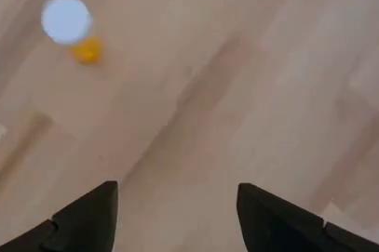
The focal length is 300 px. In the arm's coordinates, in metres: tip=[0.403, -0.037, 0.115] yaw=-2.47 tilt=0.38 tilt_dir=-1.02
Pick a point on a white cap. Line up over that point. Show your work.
White cap: pixel (71, 25)
Where the gripper would land: (161, 176)
Gap right in the image ~ -0.053 m
Gap up in the image ~ 0.087 m
Image right, in the arm's axes = (cos(yaw), sin(yaw)) = (cos(-2.47), sin(-2.47)) = (-0.783, -0.622)
Image up, in the arm's axes = (-sin(yaw), cos(yaw)) = (0.622, -0.783)
Move = gap right * image right + gap up * image up = -0.053 * (-0.783, -0.622) + 0.087 * (0.622, -0.783) = (0.096, -0.035) m
Target = tip + move = (0.403, -0.037) + (0.096, -0.035) = (0.499, -0.072) m
Distance to move = sqrt(0.096**2 + (-0.035)**2) = 0.102 m
Lined up to begin with (within 0.02 m)? 0.102 >= 0.02, so no
